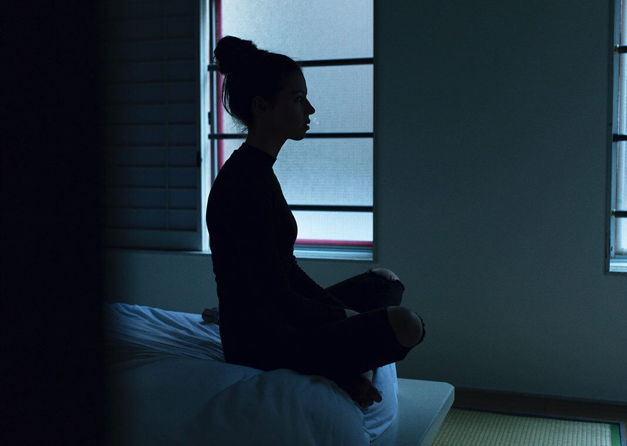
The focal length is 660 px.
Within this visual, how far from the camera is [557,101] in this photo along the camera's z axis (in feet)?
8.96

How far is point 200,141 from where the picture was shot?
3305 mm

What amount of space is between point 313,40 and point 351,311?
175 cm

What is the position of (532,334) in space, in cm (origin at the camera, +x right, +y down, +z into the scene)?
(93, 48, 282)

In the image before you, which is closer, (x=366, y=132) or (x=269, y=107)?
(x=269, y=107)

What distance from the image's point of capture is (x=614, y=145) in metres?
2.71

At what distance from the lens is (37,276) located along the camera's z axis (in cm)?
35

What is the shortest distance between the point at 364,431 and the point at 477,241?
55.4 inches

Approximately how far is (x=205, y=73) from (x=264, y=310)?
6.52ft

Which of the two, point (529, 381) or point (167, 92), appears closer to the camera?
point (529, 381)

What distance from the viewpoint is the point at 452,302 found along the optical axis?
2.92 meters

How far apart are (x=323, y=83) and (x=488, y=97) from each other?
788 mm

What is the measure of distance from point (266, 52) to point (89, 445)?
1522 mm

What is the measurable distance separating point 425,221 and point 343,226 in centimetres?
44

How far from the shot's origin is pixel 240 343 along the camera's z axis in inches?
67.9

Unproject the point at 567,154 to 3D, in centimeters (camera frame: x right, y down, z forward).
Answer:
(105, -28, 273)

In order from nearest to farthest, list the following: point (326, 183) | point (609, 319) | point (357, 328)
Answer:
point (357, 328) → point (609, 319) → point (326, 183)

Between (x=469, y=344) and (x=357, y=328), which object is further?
(x=469, y=344)

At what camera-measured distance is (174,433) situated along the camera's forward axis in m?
1.47

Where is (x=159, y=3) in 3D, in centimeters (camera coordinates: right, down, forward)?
(-78, -111, 334)

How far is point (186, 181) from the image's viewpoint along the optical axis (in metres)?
3.34

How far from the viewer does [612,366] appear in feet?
8.90

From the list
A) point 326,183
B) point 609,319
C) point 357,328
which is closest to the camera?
point 357,328
